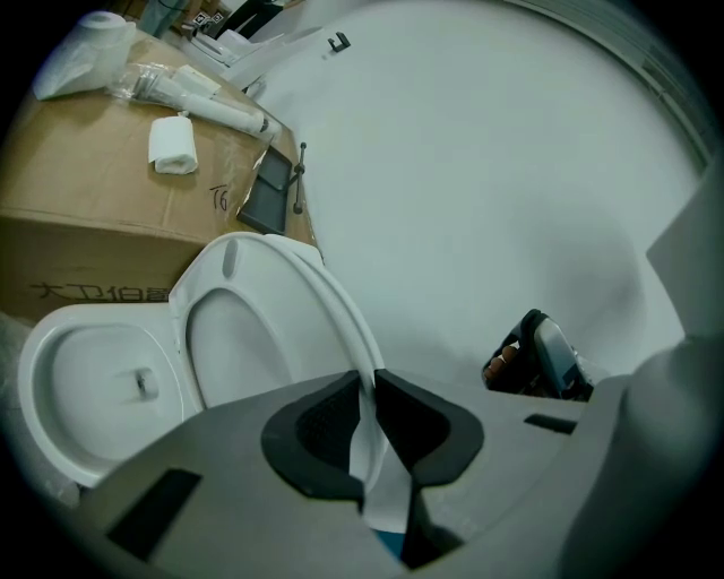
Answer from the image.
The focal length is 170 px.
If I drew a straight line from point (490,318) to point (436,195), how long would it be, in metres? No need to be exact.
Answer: 0.27 metres
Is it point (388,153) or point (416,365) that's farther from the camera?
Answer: Point (388,153)
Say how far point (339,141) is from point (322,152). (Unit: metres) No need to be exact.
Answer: 0.06 metres
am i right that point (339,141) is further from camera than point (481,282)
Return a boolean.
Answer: True
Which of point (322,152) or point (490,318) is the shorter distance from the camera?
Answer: Point (490,318)
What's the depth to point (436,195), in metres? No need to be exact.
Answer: 0.33 metres
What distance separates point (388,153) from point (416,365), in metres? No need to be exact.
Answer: 0.51 metres
